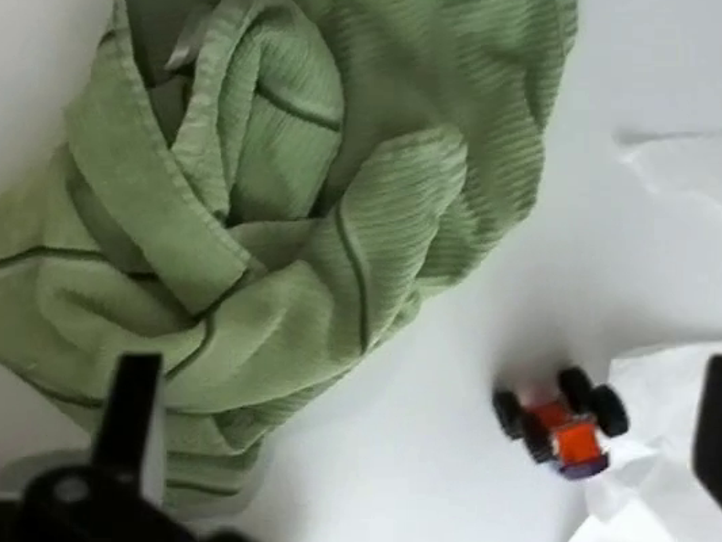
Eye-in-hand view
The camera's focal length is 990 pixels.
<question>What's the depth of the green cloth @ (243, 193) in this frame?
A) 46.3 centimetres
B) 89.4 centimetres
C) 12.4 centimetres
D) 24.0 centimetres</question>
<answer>A</answer>
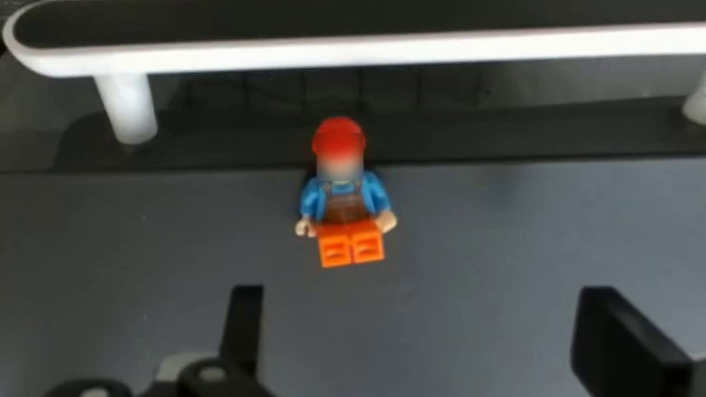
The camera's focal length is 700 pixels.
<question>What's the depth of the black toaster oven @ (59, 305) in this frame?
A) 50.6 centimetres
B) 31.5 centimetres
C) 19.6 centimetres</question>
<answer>C</answer>
